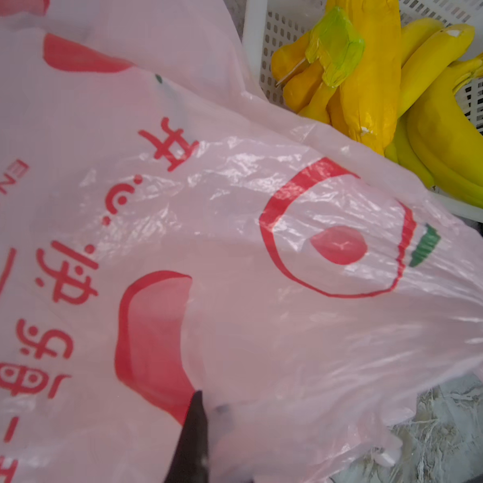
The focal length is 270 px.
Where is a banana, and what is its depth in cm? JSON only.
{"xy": [447, 44], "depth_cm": 27.5}
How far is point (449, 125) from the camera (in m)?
0.29
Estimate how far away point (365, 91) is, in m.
0.23
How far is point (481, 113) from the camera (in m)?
0.34
